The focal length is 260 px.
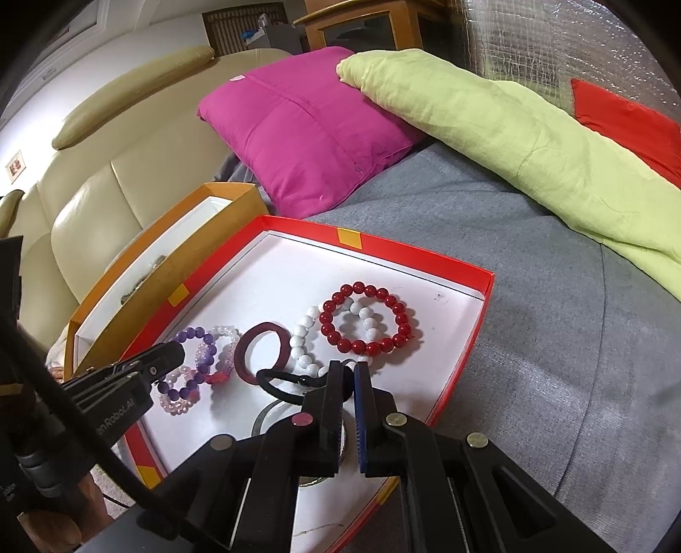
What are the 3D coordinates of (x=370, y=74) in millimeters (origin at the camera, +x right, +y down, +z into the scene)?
(33, -303, 255)

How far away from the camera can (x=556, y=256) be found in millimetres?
200

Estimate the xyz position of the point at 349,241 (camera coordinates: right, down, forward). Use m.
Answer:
(0.004, -0.051, 0.230)

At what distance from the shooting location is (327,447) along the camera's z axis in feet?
0.240

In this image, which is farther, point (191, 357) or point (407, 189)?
point (407, 189)

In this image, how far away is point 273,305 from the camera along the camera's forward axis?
0.225 meters

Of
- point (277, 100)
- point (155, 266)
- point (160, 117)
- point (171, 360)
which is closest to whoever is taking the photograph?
point (171, 360)

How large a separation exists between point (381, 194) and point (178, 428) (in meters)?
0.338

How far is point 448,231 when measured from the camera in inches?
9.74

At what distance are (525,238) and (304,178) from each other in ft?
0.883

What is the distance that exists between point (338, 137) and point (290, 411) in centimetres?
33.0

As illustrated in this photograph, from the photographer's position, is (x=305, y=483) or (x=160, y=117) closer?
(x=305, y=483)

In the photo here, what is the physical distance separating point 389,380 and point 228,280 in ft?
0.673

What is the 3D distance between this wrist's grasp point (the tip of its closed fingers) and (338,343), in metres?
0.039

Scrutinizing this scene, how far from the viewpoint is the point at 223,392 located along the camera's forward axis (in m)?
0.177

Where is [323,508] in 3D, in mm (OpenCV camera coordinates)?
(-12, 120, 115)

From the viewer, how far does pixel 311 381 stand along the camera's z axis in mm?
152

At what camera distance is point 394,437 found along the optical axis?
0.074 meters

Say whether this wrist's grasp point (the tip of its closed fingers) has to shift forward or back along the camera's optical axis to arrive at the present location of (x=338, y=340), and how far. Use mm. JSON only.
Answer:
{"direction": "forward", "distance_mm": 40}

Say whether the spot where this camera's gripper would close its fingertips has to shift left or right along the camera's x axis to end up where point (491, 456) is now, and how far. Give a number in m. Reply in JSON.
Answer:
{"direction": "right", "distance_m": 0.042}

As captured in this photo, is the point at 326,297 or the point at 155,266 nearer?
the point at 326,297

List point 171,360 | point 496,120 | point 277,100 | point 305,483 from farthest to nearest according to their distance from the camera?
point 277,100
point 496,120
point 171,360
point 305,483

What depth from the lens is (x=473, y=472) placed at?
0.054m

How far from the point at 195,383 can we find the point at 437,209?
29.4 cm

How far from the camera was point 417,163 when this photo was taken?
0.327 meters

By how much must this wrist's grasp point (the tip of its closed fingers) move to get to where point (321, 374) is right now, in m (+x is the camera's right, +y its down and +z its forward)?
(-0.016, 0.012, 0.035)

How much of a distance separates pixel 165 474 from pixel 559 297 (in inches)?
14.31
